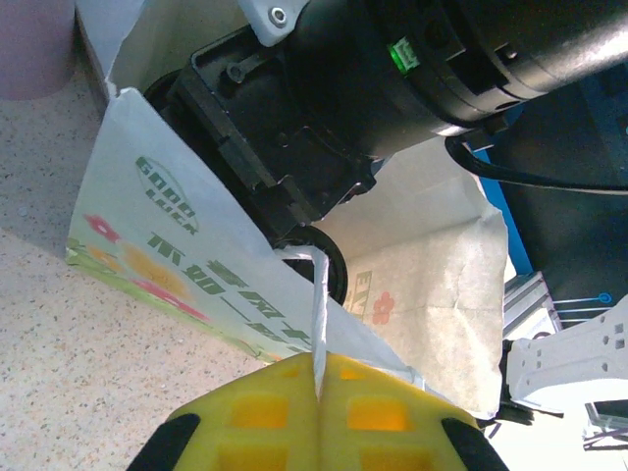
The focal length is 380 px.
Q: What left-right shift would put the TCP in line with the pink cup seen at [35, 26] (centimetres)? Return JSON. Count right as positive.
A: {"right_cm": -20.8}
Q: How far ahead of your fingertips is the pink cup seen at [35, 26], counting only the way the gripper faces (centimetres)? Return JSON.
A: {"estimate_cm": 24.3}
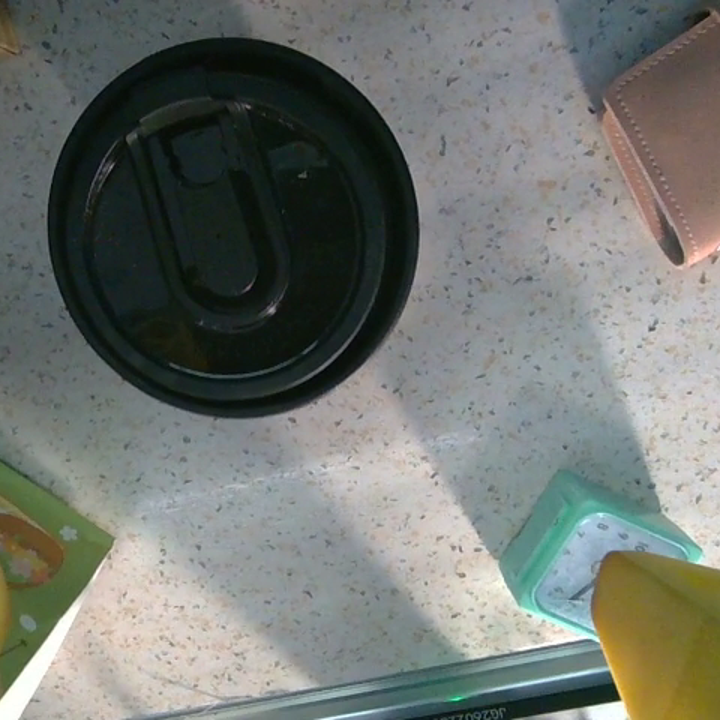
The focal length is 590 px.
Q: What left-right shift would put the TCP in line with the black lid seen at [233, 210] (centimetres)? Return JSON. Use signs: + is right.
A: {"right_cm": -1.4}
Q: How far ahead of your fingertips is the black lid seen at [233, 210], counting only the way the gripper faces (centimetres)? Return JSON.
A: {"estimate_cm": 5.8}
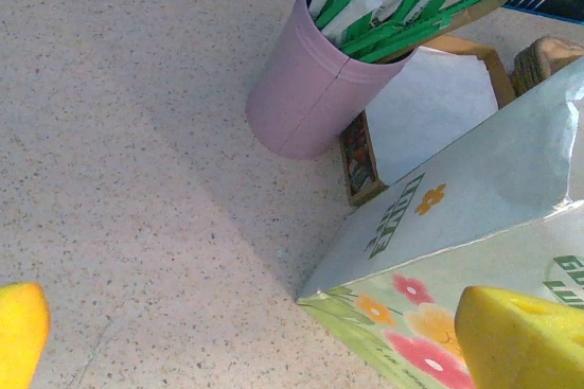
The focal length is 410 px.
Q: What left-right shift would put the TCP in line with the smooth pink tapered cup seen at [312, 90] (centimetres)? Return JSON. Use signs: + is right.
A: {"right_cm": 4.9}
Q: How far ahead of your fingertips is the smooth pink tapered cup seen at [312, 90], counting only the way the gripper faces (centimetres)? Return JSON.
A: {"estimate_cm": 26.1}
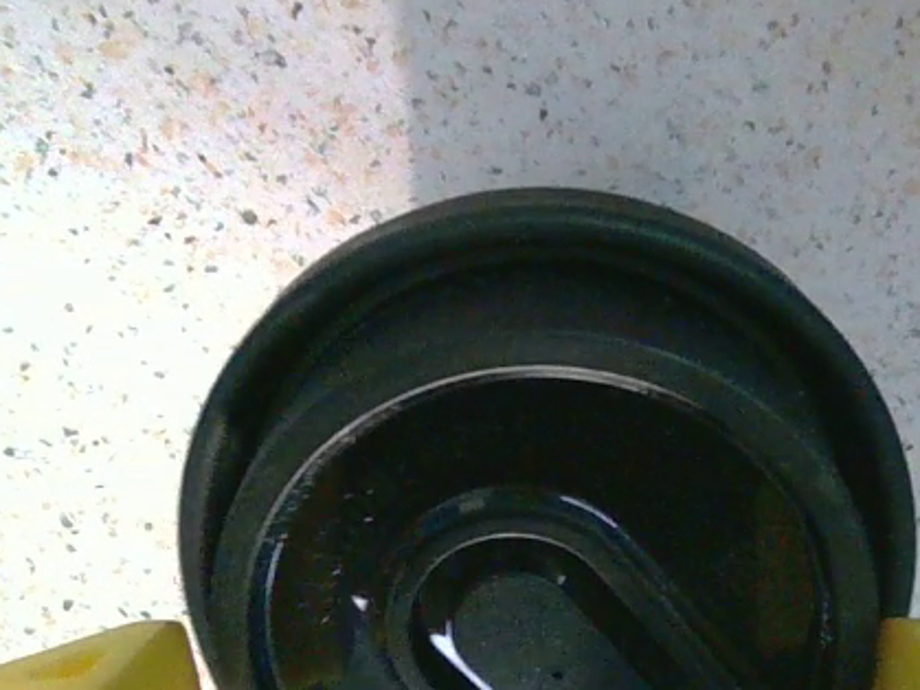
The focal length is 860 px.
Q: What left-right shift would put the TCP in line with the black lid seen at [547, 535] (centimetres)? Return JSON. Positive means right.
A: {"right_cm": 0.1}
